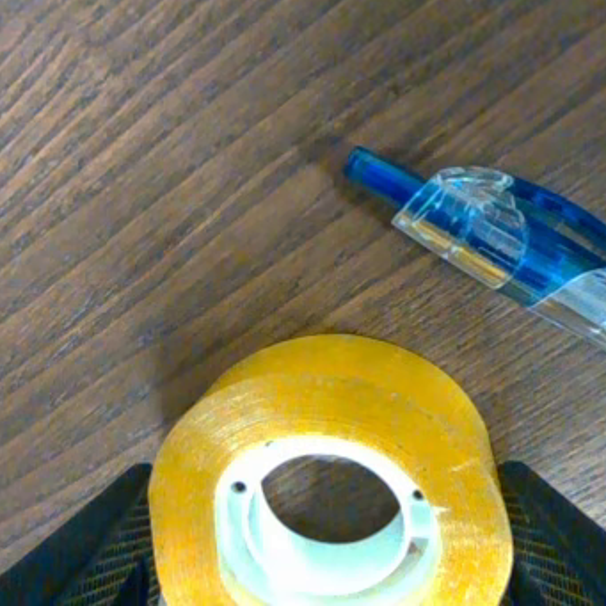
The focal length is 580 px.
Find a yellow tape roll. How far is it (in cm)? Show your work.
Pixel: (340, 395)
Endpoints: (153, 471), (494, 469)
Apparent size = √((494 - 153)² + (471 - 469)²) = 341 px
Real size ≈ 4.9 cm
Distance from the camera = focal length × real size / apparent size = 580 × 4.9 / 341 = 8.3 cm
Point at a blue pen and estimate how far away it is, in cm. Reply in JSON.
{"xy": [489, 221], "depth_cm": 8.2}
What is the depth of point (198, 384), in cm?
10.4
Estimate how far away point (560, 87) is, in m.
0.085
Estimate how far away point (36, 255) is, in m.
0.102
